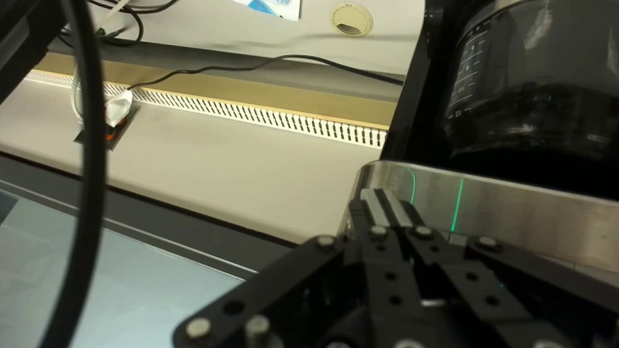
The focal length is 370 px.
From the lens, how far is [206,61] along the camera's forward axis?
0.809 meters

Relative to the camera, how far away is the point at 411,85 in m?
0.309

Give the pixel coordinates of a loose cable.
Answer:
(90, 170)

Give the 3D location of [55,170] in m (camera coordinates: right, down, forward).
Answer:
(-0.600, -0.008, 0.884)

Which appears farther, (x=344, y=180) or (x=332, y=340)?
(x=344, y=180)

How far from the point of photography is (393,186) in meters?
0.200

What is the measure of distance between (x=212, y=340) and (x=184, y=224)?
0.670 m

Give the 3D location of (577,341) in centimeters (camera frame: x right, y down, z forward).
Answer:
(7.2, 4.5, 9.9)

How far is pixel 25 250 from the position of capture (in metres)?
0.945

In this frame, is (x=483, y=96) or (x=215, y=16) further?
(x=215, y=16)

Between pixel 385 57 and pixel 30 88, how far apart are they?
0.953m

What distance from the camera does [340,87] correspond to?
693mm

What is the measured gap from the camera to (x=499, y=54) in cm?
25.0

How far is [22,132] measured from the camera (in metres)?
0.959

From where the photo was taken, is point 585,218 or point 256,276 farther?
point 585,218

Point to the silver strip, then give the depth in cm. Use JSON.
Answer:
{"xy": [523, 210], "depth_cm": 17.2}

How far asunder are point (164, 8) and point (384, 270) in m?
0.800

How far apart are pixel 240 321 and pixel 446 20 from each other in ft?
1.005

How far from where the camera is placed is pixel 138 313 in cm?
75.2
